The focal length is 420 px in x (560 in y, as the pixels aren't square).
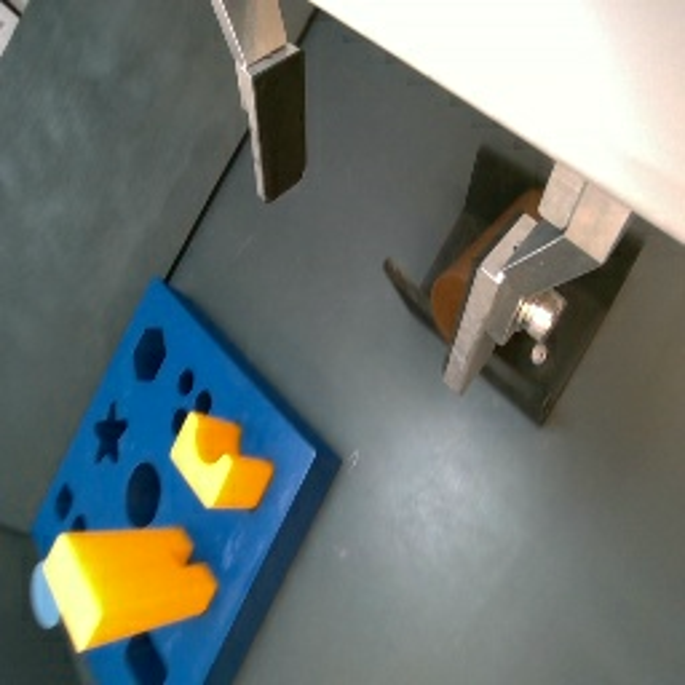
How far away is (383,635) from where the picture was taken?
1.014 ft

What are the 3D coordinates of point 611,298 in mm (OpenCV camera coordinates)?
(187, -24, 281)

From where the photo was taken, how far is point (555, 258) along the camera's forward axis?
0.318 feet

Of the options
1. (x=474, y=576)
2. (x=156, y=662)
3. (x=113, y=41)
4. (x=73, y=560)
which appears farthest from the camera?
(x=113, y=41)

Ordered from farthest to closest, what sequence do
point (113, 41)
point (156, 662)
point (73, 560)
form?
point (113, 41) → point (156, 662) → point (73, 560)

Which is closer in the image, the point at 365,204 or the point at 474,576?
the point at 474,576

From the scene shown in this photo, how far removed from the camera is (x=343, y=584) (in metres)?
0.328

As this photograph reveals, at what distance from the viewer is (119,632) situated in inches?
9.81

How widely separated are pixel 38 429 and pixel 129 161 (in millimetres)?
245

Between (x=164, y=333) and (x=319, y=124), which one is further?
(x=319, y=124)

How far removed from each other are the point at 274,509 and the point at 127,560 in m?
0.100

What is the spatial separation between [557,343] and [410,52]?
259mm

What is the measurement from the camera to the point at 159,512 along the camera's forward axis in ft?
1.164

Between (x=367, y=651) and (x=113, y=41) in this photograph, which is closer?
(x=367, y=651)

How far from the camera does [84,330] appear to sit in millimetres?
457

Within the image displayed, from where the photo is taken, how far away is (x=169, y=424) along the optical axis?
1.209 ft

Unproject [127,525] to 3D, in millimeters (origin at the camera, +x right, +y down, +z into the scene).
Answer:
(-183, 119, 366)

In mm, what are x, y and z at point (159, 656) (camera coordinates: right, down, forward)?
(-154, 205, 363)

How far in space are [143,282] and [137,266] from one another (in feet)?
0.047

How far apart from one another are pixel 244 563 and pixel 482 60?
0.995 ft

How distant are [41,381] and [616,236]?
53.1 centimetres

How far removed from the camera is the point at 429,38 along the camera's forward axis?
0.250 feet

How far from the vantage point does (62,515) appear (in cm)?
40.9
